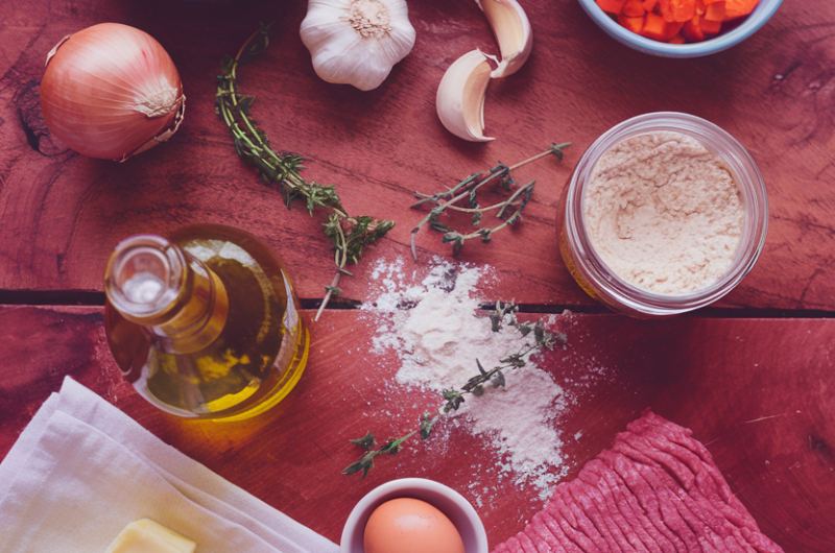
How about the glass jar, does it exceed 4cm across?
Yes
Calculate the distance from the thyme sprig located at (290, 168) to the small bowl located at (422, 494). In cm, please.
About 16.7cm
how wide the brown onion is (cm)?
About 6.4cm
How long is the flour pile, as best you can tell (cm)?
About 13.8cm
